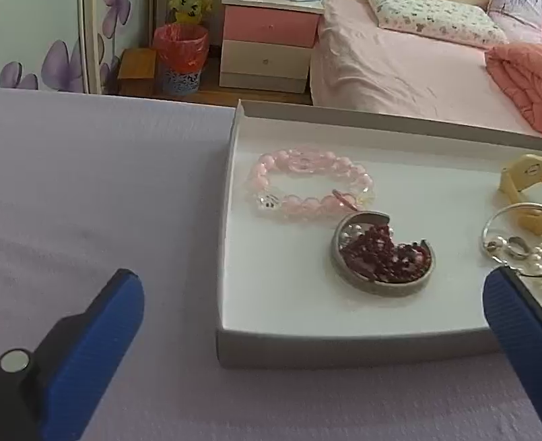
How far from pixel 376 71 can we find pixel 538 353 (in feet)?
4.29

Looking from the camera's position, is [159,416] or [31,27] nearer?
[159,416]

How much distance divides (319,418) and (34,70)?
3.833 feet

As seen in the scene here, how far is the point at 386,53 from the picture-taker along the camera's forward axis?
4.510 ft

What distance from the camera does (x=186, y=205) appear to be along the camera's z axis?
0.905 feet

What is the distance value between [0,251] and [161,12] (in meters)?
2.08

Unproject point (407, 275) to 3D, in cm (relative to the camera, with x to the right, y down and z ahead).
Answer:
(8.1, 3.5, 23.9)

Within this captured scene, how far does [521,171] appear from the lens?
0.30 metres

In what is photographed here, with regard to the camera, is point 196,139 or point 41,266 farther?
point 196,139

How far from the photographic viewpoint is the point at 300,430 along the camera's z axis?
0.573 feet

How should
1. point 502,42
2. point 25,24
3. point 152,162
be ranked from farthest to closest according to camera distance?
point 502,42, point 25,24, point 152,162

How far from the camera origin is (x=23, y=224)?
24.2 cm

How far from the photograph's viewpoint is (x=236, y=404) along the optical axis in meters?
0.18

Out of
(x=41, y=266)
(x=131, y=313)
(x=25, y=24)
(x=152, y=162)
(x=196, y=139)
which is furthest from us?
(x=25, y=24)

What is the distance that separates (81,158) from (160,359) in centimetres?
18.0

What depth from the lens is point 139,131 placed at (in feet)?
1.09

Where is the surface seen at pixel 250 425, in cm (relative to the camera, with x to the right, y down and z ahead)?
(-1.2, 9.5, 17.5)

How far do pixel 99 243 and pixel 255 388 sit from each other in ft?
0.42

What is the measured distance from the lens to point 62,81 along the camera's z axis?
1.17m

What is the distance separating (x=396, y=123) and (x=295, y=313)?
20.0 centimetres

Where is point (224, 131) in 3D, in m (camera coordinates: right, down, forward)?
(-0.040, -0.075, 0.346)

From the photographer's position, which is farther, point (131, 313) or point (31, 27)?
point (31, 27)

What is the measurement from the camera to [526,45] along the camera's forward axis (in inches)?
47.19
